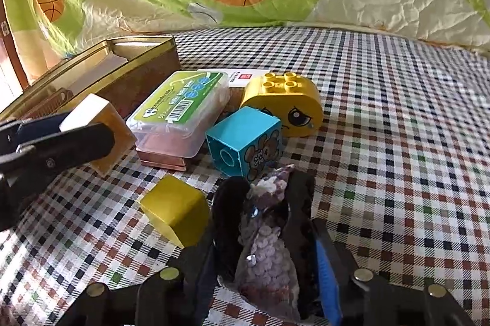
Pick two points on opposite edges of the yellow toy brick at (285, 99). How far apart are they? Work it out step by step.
True size ~ 6.1 cm
Edge pixels: (253, 78), (321, 123)
Apparent size = sqrt((321 - 253)**2 + (123 - 78)**2) = 82 px
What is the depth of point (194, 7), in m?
0.40
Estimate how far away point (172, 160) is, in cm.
16.6
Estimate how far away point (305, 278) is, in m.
0.09
